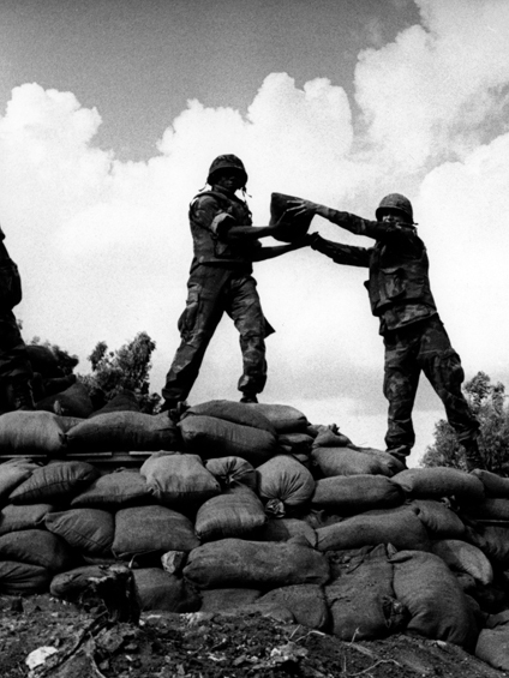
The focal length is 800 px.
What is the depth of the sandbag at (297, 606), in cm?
404.3
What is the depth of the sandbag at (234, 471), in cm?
495.7
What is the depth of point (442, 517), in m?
5.06
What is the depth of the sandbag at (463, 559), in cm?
493.8
